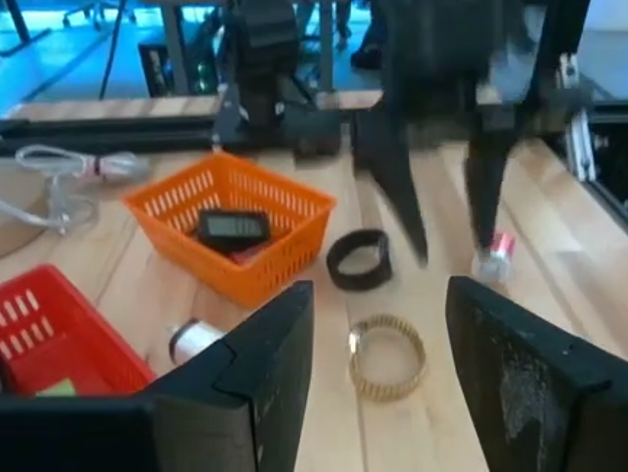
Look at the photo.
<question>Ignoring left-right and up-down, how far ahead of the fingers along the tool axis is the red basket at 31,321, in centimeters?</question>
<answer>18.7</answer>
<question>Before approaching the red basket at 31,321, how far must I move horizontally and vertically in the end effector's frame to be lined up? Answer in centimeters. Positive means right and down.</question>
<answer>-23.2, 12.9</answer>
